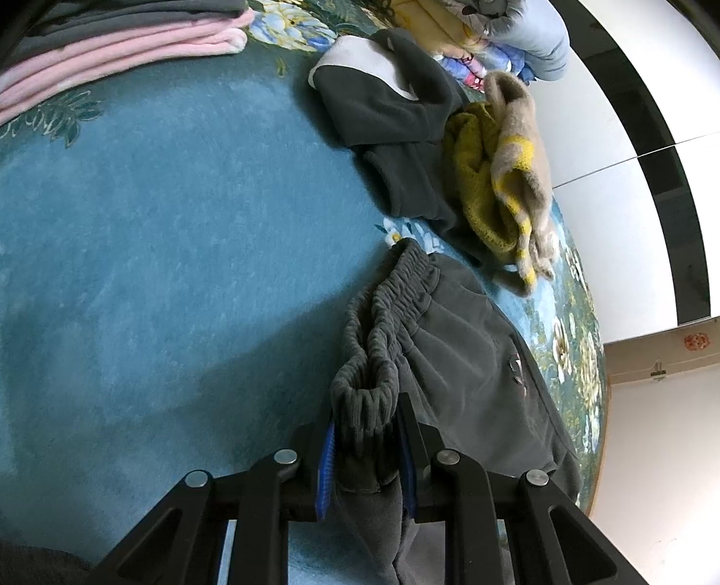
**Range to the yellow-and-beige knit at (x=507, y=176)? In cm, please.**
26.9 cm.

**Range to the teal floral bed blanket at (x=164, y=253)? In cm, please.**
15.6 cm.

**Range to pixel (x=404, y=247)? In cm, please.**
27.1 cm.

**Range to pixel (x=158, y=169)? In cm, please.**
16.2 cm.

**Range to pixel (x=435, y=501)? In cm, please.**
5.9 cm.

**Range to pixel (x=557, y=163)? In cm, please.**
121.6 cm.

